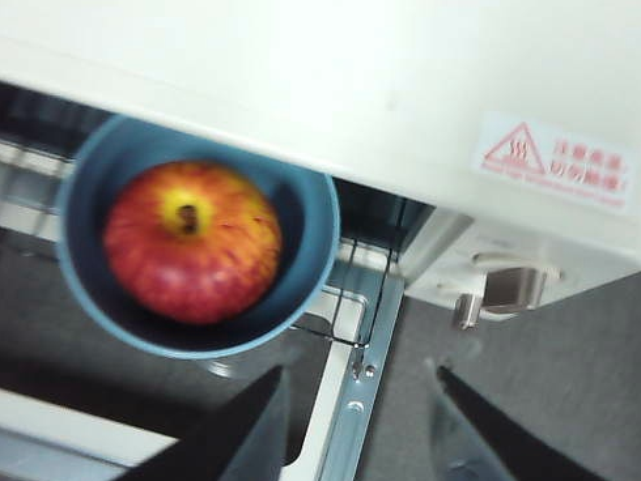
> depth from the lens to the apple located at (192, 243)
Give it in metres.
0.248 m
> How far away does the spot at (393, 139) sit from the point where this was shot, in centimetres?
19.9 cm
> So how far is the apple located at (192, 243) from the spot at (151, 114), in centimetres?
6.4 cm
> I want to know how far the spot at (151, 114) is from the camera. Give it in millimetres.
201 mm
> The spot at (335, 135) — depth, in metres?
0.199 m
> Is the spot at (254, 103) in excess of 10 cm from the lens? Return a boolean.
True
